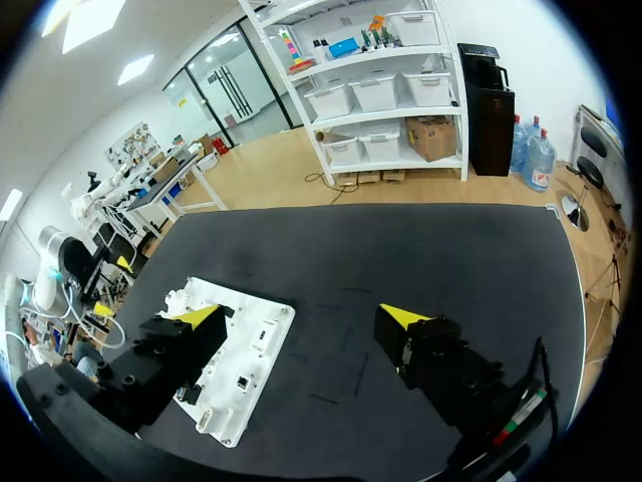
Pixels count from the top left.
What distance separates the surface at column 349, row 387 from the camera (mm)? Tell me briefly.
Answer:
Approximately 202mm.
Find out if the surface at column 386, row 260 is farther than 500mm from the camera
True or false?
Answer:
false
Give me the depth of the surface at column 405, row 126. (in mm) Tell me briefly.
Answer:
Maybe 1263mm.
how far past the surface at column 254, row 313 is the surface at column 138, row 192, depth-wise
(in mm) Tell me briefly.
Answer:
Estimated 1473mm.
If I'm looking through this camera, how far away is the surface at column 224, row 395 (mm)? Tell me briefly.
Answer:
234mm from the camera.
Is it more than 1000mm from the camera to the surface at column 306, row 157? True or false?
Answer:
true
